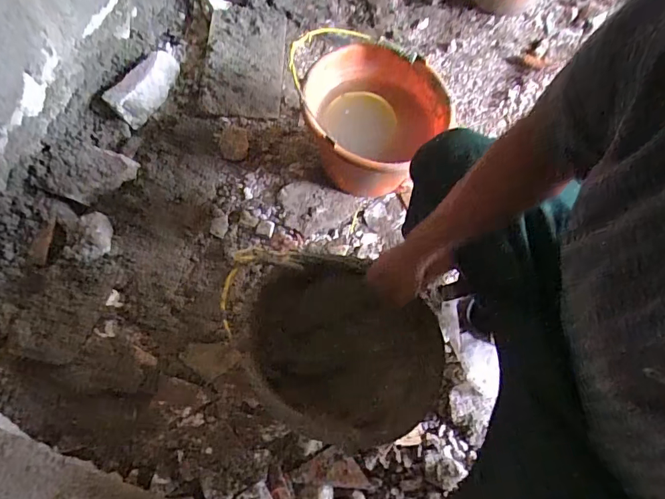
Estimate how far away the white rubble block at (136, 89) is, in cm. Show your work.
Opposite edges: (174, 57), (117, 114)
Physical size: about 18.8 cm
Size in pixels = sqrt((174 - 117)^2 + (114 - 57)^2) = 81 px
Focal length: about 460 px
Distance from the camera = focal length * physical size / size in pixels = 460 * 18.8 / 81 = 106.8 cm
